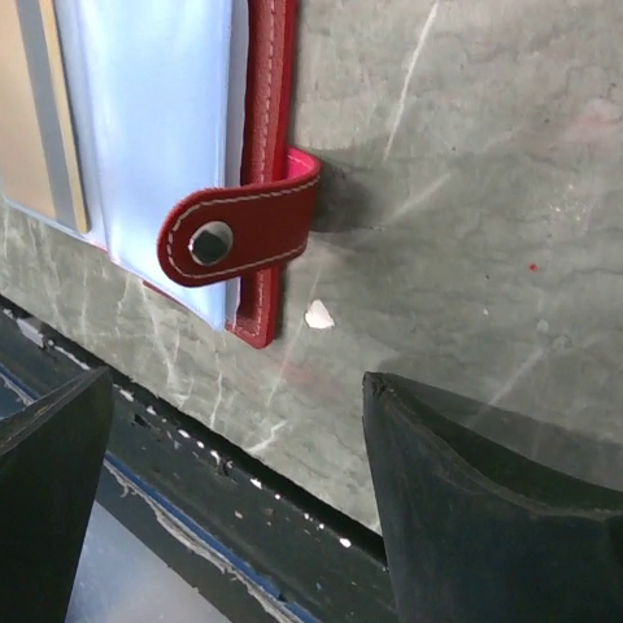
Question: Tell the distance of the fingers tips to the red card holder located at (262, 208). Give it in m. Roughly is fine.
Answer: Distance from the claw tips to the red card holder located at (262, 208) is estimated at 0.05 meters.

